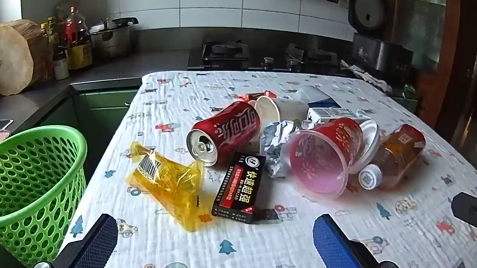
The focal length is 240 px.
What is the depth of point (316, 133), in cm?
24.7
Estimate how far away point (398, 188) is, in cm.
29.2
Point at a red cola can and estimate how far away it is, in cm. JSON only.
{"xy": [214, 137], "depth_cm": 30.5}
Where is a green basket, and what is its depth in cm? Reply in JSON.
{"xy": [21, 193], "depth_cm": 40.8}
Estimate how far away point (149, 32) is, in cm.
115.0
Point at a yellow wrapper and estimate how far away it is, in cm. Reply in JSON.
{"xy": [174, 184], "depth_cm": 23.9}
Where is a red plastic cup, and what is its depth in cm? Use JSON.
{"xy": [319, 157], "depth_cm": 32.5}
